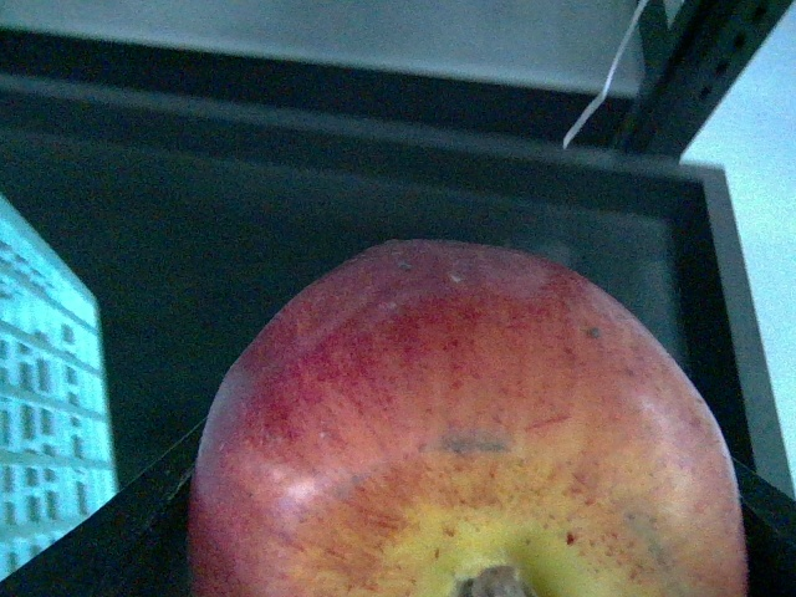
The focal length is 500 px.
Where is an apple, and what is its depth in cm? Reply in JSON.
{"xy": [452, 422], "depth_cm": 5.4}
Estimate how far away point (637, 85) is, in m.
0.575
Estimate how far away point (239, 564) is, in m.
0.058
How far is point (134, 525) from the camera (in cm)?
6.5
